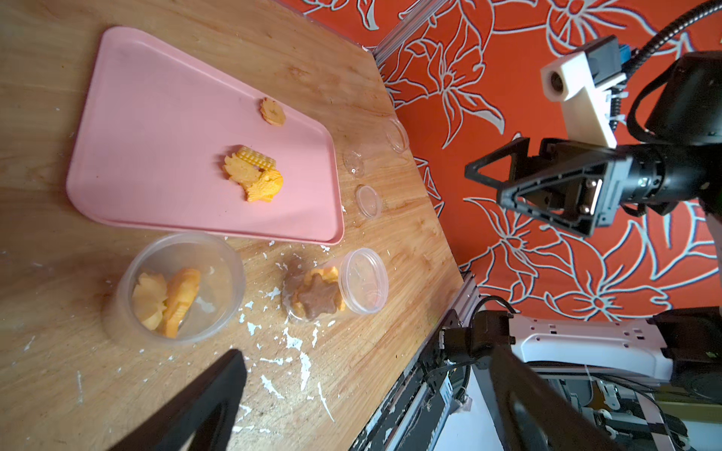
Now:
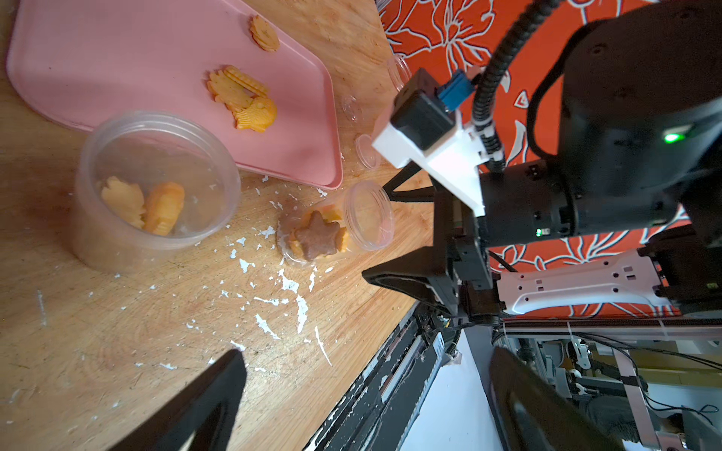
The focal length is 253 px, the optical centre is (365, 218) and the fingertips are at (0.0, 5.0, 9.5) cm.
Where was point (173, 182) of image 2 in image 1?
[191, 267]
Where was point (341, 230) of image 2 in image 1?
[340, 292]
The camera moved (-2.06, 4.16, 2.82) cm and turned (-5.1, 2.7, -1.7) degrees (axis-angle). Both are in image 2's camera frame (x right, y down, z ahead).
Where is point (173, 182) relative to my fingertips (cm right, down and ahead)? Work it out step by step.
Same point in image 1: (191, 267)
Lens distortion: small, but non-square pixels can throw off triangulation
Depth by eye ≈ 18.1 cm
Right of the camera ≈ -13.8 cm
Down from the camera ≈ -2.4 cm
Offset = (right, down, depth) - fingertips = (-13.8, -2.4, 18.1) - (0.0, 5.0, 9.5) = (-13.8, -7.4, 8.6) cm
Would closing now pinch that exact spot? no
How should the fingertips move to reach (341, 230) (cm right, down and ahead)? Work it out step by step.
Same point in image 1: (340, 292)
Lens distortion: small, but non-square pixels can throw off triangulation
Depth by eye ≈ 26.2 cm
Right of the camera = (x - centre x) × depth / focal length = (341 - 365) × 26.2 / 253 = -2.5 cm
Down from the camera = (y - centre y) × depth / focal length = (230 - 218) × 26.2 / 253 = 1.2 cm
Offset = (right, down, depth) - fingertips = (-2.5, 1.2, 26.2) - (0.0, 5.0, 9.5) = (-2.5, -3.8, 16.7) cm
Would closing now pinch that exact spot? no
